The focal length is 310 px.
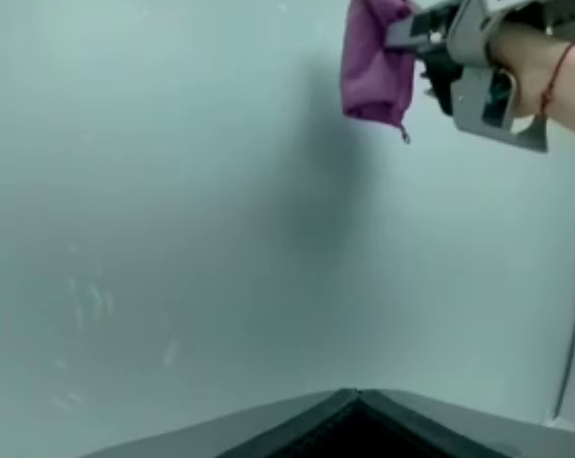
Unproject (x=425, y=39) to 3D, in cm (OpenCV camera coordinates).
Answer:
(10.5, -15.6, 21.0)

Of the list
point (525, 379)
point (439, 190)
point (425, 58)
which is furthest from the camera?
point (525, 379)

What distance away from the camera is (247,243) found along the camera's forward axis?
30.8cm

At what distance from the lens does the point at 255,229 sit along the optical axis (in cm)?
31.0

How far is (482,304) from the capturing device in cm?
37.0

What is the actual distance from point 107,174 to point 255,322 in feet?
0.67

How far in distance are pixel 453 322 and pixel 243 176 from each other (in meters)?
0.32

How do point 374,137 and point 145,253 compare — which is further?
point 374,137

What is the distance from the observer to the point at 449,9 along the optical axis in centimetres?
18.6

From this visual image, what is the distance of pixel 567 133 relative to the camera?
1.386 ft

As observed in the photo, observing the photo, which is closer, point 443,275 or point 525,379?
point 443,275

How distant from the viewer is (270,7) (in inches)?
12.39

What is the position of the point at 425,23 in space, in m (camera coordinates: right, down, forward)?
(0.105, -0.170, 0.208)

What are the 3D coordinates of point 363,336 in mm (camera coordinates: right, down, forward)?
(85, 125, 332)

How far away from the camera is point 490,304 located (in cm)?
37.4

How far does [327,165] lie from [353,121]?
6.3 cm

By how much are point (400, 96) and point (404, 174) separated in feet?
0.34

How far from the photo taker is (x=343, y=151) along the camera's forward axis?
0.33m

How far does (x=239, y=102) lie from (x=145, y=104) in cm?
9.3

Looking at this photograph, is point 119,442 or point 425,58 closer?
point 425,58

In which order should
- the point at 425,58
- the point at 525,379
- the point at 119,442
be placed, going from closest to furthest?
the point at 425,58 < the point at 119,442 < the point at 525,379

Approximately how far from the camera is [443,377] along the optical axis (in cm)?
35.6

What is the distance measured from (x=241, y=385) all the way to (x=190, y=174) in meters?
0.22
